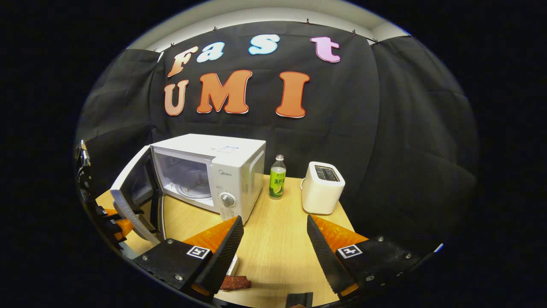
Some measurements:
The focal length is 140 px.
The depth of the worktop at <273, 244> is 32.6 centimeters.
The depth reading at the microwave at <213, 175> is 31.8 centimeters.
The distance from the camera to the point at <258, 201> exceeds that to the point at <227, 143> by 7.6 centimeters.
